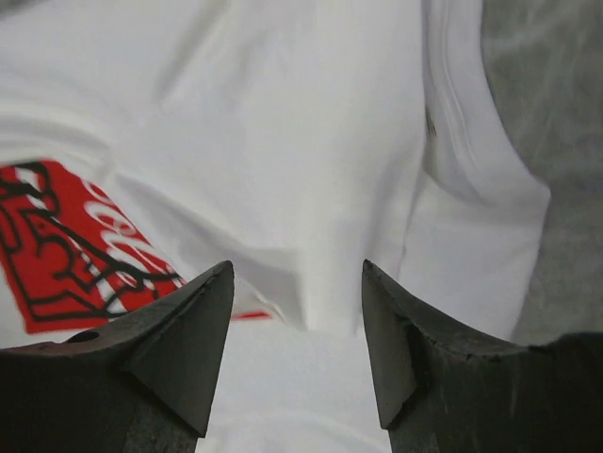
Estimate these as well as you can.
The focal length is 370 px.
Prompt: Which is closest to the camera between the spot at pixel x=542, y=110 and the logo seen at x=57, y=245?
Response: the spot at pixel x=542, y=110

